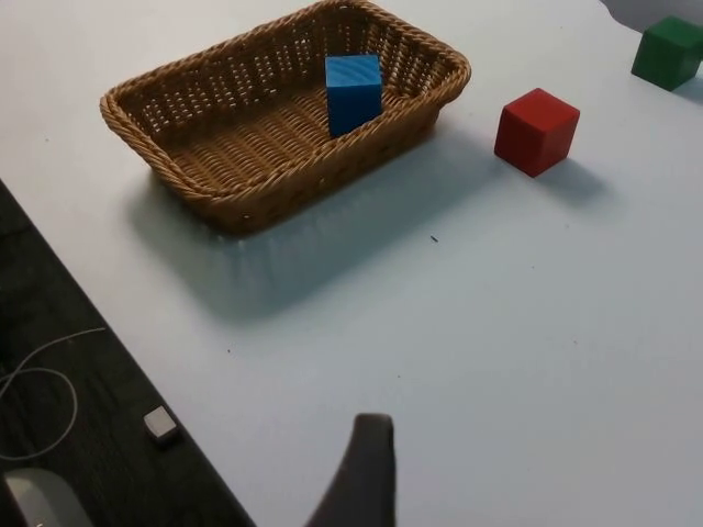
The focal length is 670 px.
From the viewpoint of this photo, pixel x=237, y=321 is 19.6in away.
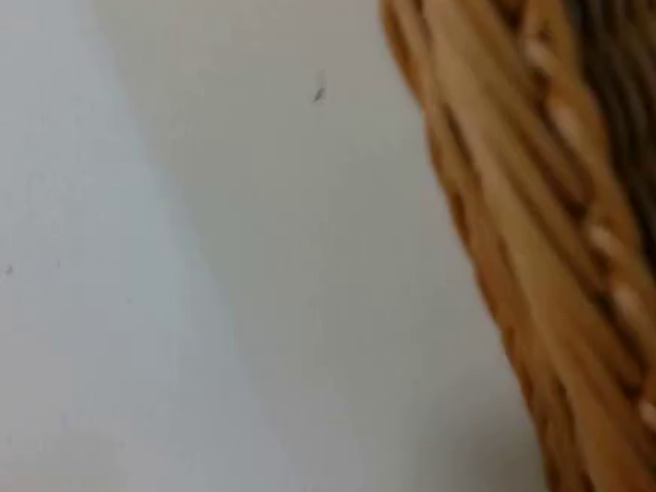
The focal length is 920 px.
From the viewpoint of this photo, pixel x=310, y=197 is 7.0in away.
